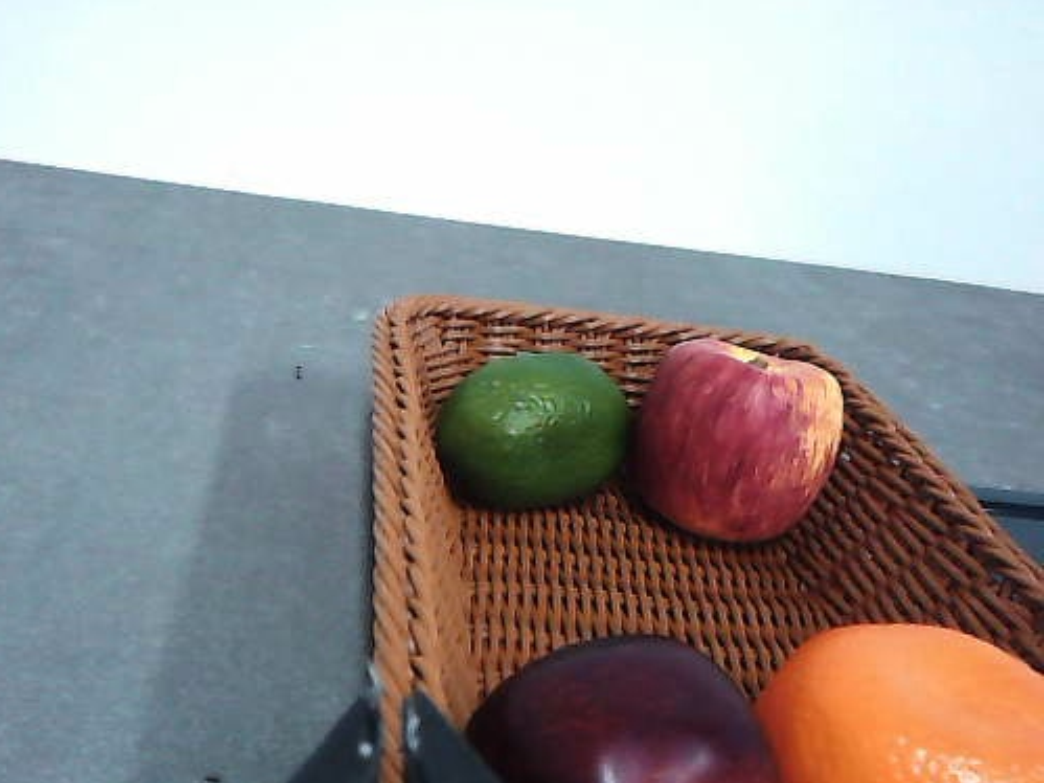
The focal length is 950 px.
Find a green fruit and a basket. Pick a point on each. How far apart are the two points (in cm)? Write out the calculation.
Green fruit: pixel (534, 423), depth ≈ 33.4 cm
Basket: pixel (480, 589), depth ≈ 32.0 cm
Difference in the image plane ≈ 6.0 cm
Depth difference = 33.4 - 32.0 = 1.4 cm
Total distance = sqrt(difference in the image plane^2 + depth difference^2) = sqrt(6.0^2 + 1.4^2) = 6.2 cm
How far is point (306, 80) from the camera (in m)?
0.66
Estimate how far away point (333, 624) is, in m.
0.32
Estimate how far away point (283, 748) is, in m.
0.27
